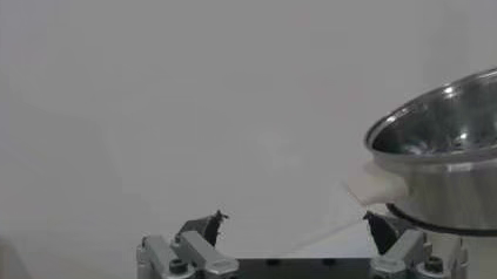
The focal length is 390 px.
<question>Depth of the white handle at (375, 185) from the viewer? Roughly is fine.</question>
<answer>about 14 in</answer>
